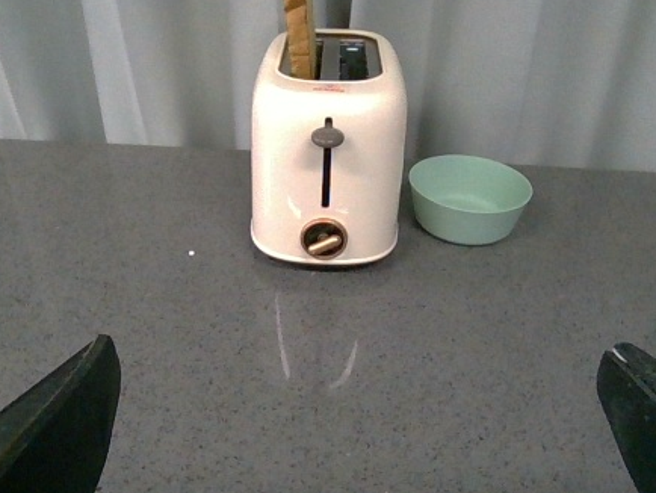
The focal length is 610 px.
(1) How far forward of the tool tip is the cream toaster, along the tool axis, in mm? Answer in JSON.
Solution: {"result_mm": 348}
